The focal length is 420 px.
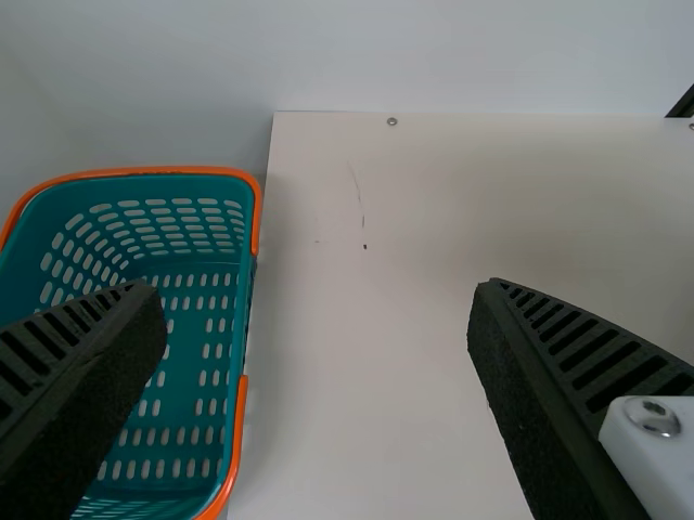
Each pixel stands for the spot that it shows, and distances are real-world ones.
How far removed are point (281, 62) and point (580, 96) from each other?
407 mm

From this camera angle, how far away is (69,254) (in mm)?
468

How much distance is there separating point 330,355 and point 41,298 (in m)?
0.30

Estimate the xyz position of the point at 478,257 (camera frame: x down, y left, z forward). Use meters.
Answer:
(0.005, -0.152, 0.488)

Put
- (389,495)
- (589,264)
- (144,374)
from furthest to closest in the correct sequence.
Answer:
(589,264)
(389,495)
(144,374)

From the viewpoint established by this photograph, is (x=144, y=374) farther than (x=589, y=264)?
No

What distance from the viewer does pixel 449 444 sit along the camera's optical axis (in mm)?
395

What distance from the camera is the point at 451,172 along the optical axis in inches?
21.42

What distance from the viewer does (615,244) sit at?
0.50 metres

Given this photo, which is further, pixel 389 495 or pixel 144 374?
pixel 389 495

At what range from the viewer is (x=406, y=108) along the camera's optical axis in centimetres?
59.1

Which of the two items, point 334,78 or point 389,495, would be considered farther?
point 334,78

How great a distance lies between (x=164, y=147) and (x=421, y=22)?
43.0 centimetres

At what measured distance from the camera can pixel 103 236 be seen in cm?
50.4

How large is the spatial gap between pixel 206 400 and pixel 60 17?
47.2cm

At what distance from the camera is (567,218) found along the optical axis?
0.52 meters

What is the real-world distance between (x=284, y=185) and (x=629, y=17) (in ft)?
1.46

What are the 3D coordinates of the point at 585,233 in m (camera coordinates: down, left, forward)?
(-0.024, -0.287, 0.507)

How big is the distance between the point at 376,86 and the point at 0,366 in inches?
21.78

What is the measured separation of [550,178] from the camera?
545mm

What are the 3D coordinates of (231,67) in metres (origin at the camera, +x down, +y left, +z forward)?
(-0.238, 0.148, 0.539)

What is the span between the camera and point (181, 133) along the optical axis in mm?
642

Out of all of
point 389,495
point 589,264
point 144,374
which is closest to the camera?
point 144,374
